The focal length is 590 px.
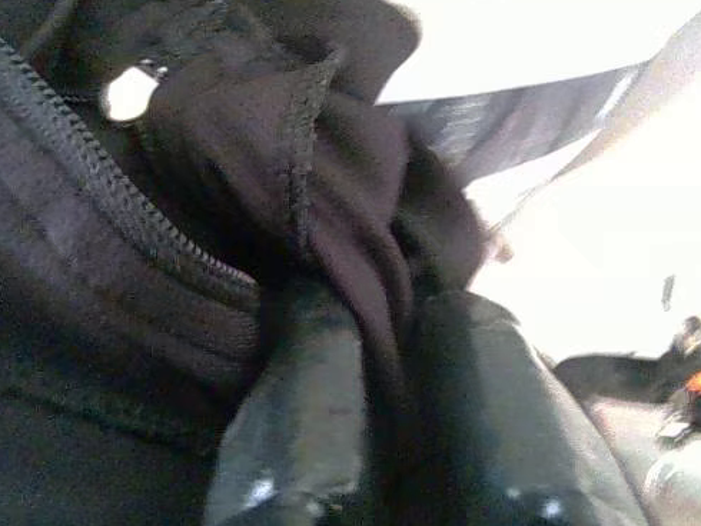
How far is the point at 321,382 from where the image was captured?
64 millimetres

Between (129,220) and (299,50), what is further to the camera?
(299,50)

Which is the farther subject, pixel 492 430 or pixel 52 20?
pixel 52 20

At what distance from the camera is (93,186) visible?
0.07 meters

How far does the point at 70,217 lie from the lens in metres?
0.07

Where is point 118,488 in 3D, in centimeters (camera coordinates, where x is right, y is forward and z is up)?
(-3.2, 7.9, -3.1)

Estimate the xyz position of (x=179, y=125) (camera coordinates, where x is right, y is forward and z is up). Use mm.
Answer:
(-23, 78, 19)

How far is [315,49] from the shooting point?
0.333 feet

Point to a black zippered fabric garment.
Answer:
[86, 240]

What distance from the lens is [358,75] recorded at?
0.10 m

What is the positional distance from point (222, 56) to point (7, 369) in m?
0.05

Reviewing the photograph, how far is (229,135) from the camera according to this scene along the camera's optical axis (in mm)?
78

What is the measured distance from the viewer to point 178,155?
7.9 cm

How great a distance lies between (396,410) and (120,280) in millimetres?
40

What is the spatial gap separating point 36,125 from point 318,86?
0.124ft

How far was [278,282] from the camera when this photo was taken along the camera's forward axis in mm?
82

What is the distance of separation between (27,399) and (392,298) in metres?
0.05
